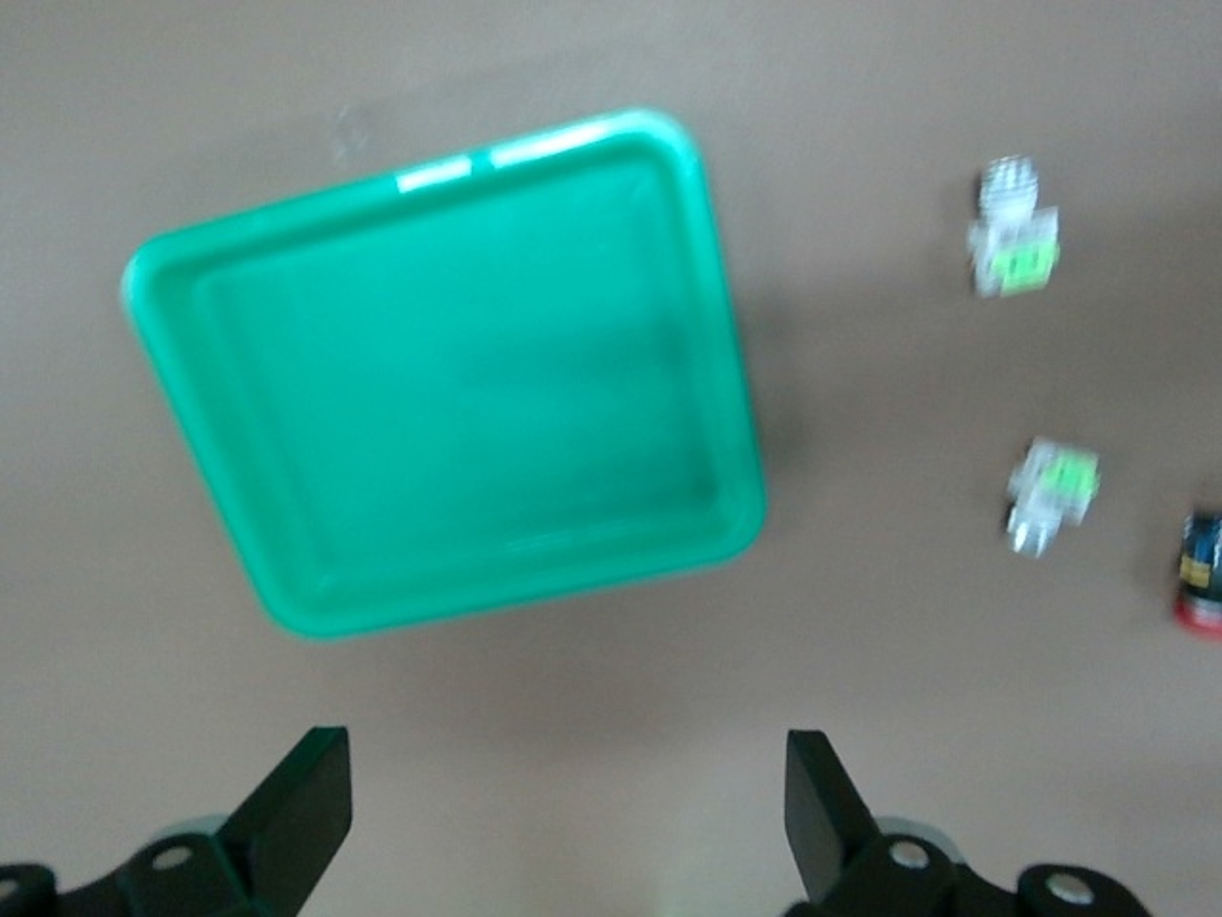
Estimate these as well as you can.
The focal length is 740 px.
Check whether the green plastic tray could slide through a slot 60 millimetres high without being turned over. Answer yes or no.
Yes

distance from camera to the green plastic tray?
450 millimetres, roughly.

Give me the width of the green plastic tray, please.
Somewhere near 329 millimetres.

